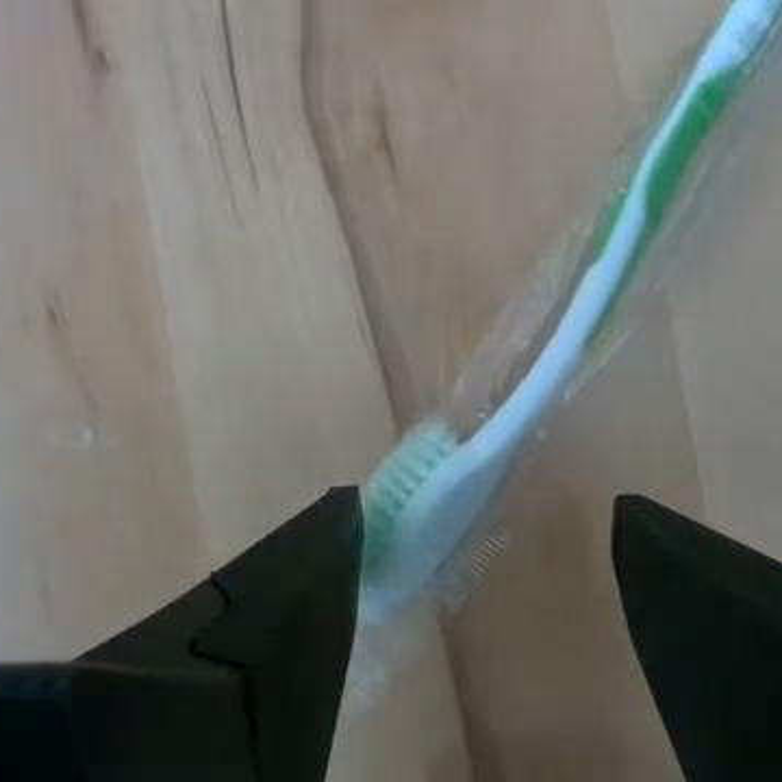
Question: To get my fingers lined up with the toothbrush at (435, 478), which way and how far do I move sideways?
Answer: 0.8cm left.

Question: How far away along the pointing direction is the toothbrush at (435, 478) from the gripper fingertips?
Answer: Approximately 1.0cm.

